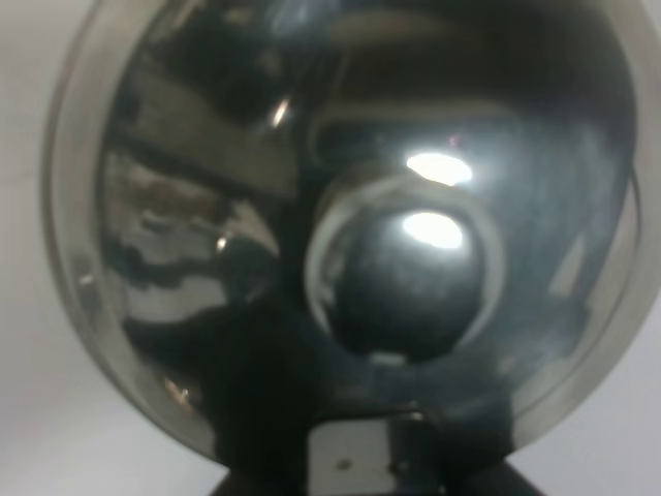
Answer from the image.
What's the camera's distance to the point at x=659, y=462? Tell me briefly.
Its depth is about 27.4 cm.
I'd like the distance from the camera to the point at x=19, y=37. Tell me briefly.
13.8 cm, roughly.
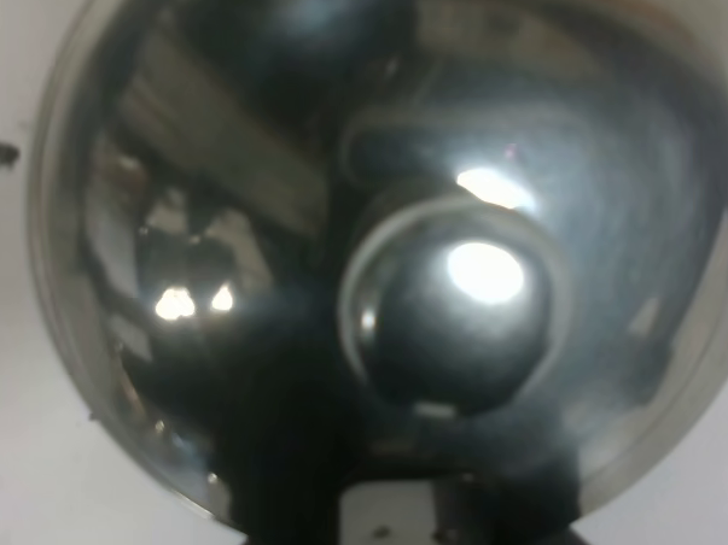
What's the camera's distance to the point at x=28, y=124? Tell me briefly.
Its depth is about 16.9 cm.
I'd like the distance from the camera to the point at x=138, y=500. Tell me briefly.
31.8 cm, roughly.
